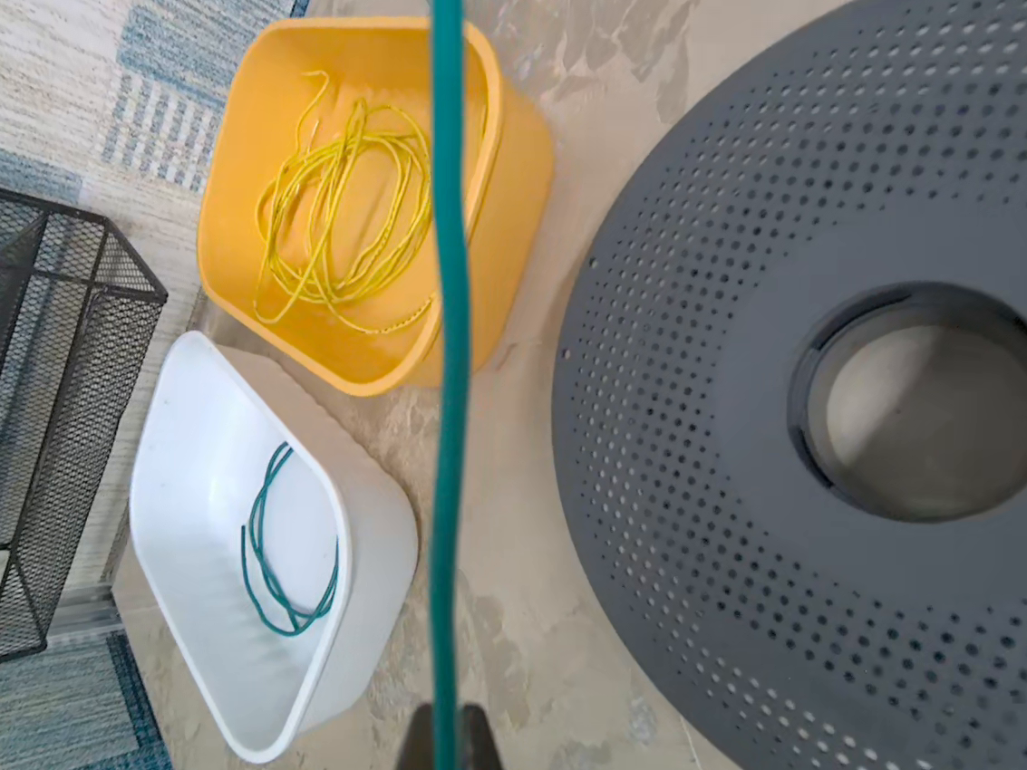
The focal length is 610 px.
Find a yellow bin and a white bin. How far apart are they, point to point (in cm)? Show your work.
Yellow bin: at (372, 52), depth ≈ 33.3 cm
White bin: at (202, 429), depth ≈ 46.5 cm
Offset across the image ≈ 24.8 cm
Depth offset = 46.5 - 33.3 = 13.2 cm
Distance = √(offset across the image² + depth offset²) = √(24.8² + 13.2²) = 28.1 cm
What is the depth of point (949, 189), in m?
0.144
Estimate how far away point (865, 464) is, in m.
0.205
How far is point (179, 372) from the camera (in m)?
0.437
